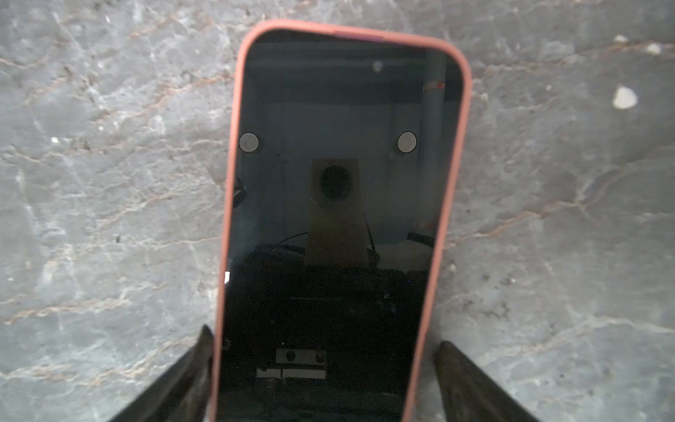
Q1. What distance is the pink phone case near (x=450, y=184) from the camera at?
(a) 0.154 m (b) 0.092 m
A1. (b) 0.092 m

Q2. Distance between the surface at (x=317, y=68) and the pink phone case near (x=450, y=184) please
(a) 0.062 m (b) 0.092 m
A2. (a) 0.062 m

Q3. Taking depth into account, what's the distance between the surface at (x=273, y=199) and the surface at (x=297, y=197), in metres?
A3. 0.009 m.

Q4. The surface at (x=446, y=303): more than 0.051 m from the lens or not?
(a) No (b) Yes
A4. (b) Yes

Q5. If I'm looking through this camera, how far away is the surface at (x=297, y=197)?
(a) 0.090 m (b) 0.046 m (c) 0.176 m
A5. (a) 0.090 m

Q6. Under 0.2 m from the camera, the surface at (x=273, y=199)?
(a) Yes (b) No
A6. (a) Yes

